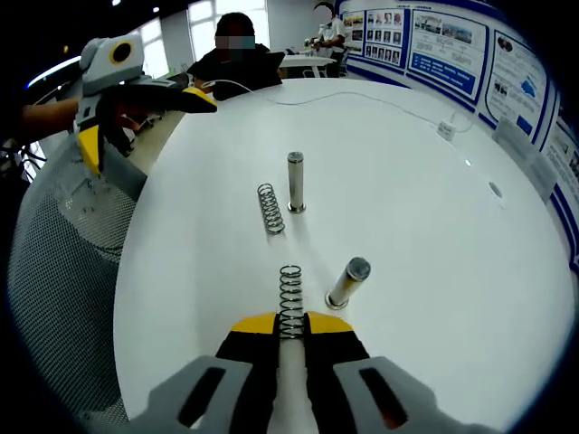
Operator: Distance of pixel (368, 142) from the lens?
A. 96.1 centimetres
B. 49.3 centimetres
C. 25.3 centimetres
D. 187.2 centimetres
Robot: C
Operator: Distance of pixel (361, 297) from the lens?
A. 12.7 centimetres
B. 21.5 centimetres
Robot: A
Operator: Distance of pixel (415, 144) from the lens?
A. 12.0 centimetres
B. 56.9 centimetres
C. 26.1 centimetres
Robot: C
